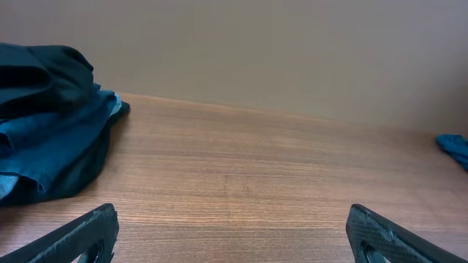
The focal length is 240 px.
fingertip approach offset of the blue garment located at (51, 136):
18.9 centimetres
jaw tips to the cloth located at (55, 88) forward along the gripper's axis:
20.7 centimetres
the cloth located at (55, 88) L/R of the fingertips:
Left
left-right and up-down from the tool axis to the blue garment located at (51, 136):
Left: 22.7 centimetres / down: 6.1 centimetres
